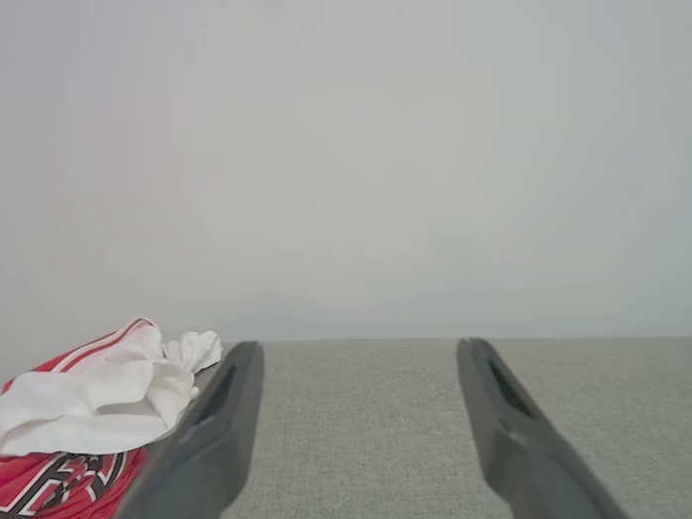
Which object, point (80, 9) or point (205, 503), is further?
point (80, 9)

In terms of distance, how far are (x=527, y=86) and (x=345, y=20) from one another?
19.9 cm

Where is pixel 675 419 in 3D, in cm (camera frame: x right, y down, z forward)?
(22.4, 10.9, 31.5)

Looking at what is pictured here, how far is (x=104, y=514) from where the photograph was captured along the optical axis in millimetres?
283

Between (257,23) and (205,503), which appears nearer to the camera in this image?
(205,503)

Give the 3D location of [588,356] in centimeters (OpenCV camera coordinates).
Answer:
(20.2, 8.1, 39.4)

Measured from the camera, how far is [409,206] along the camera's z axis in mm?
553

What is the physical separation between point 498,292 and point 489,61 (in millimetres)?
264

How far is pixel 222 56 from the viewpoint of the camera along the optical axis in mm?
501

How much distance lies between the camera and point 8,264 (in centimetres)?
58.6

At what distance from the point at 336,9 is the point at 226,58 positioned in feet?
0.40

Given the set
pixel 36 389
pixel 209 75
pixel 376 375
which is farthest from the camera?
pixel 209 75

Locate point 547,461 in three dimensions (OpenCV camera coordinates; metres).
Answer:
(0.029, 0.029, 0.067)

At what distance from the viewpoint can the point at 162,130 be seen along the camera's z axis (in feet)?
1.74

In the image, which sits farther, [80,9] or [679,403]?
[80,9]

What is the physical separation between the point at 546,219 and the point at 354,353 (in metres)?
0.29

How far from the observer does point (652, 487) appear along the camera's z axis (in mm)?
269

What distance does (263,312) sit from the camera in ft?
1.99

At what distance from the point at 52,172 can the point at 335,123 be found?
318mm

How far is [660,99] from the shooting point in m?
0.51

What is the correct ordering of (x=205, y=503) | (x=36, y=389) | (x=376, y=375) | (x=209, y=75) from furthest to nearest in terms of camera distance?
(x=209, y=75)
(x=376, y=375)
(x=36, y=389)
(x=205, y=503)

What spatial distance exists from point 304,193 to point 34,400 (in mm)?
340

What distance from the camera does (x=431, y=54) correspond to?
1.633 feet
